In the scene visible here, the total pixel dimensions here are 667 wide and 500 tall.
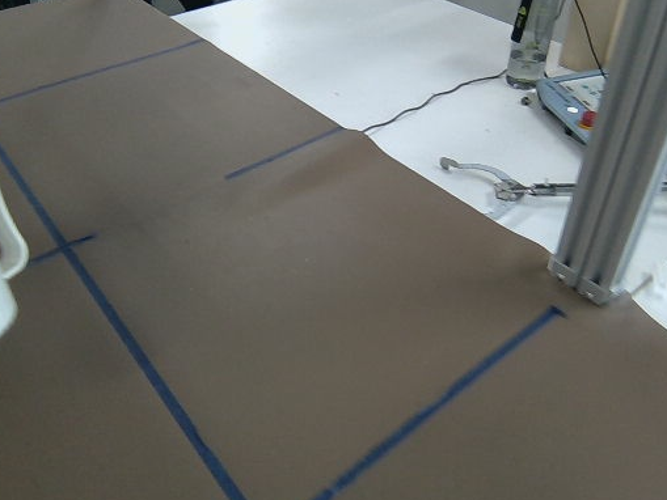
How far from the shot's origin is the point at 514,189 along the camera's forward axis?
886 millimetres

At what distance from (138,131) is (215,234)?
0.879 ft

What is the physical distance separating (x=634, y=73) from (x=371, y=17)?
3.509ft

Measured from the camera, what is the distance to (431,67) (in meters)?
1.22

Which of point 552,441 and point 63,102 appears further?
point 63,102

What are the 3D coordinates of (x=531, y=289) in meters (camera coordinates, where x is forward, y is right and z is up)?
(0.610, 0.199, -0.040)

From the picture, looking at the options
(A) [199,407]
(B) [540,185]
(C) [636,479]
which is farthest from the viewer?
(B) [540,185]

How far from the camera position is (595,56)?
114.9cm

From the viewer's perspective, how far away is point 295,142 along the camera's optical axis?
827 mm

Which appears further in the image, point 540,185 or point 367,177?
point 540,185

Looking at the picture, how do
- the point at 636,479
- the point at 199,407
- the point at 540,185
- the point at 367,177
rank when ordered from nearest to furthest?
the point at 636,479, the point at 199,407, the point at 367,177, the point at 540,185

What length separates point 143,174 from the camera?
0.78m

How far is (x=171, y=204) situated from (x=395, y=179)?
0.28 metres

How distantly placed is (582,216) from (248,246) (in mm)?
344

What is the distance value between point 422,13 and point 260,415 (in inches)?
47.32

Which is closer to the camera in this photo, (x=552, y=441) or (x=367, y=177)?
(x=552, y=441)

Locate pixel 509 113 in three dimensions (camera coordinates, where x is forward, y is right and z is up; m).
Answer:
(1.079, 0.316, 0.247)

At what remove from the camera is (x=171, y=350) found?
1.855 feet

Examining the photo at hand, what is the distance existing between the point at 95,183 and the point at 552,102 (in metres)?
0.76

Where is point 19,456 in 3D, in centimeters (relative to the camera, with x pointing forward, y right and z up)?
(48.9, -24.9, -16.3)

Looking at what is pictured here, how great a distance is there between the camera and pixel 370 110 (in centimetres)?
109.4

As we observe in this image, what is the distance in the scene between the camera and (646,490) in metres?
0.46

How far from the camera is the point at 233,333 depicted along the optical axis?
1.898 feet
